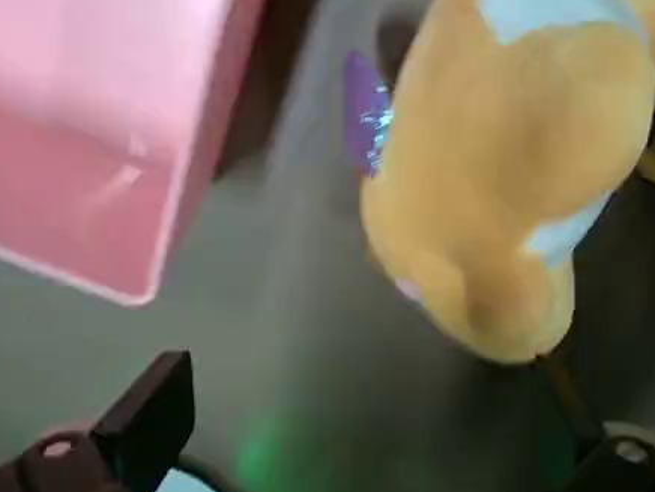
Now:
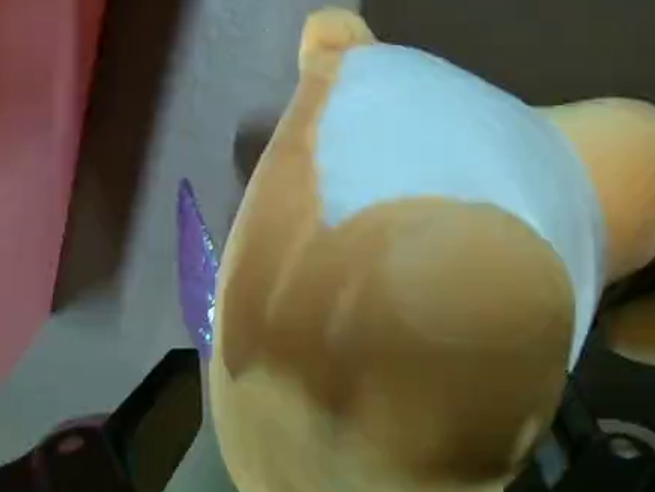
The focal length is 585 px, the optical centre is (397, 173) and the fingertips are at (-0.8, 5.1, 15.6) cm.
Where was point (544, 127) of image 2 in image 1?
out of view
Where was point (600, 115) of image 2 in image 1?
out of view
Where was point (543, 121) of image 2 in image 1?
out of view
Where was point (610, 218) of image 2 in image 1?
out of view
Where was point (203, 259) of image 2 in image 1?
[372, 102]
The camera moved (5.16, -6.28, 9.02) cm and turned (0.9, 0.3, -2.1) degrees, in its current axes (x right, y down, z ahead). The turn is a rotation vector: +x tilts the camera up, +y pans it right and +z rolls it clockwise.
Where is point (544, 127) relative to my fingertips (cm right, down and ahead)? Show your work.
Match in image 1: out of view, so can't triangulate
Depth: about 15.3 cm
Right of the camera = (x - centre x) * depth / focal length = (544 - 397) * 15.3 / 585 = 3.8 cm
Down from the camera = (y - centre y) * depth / focal length = (127 - 173) * 15.3 / 585 = -1.2 cm
From the fingertips = (right, down, depth) - fingertips = (3.8, -1.2, 15.3) - (-0.8, 5.1, 15.6) = (4.6, -6.3, -0.3) cm
Between the fingers? no
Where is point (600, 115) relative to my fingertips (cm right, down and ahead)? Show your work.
Match in image 1: out of view, so can't triangulate
Depth: about 17.3 cm
Right of the camera = (x - centre x) * depth / focal length = (600 - 397) * 17.3 / 585 = 6.0 cm
Down from the camera = (y - centre y) * depth / focal length = (115 - 173) * 17.3 / 585 = -1.7 cm
From the fingertips = (right, down, depth) - fingertips = (6.0, -1.7, 17.3) - (-0.8, 5.1, 15.6) = (6.8, -6.8, 1.7) cm
Between the fingers? no
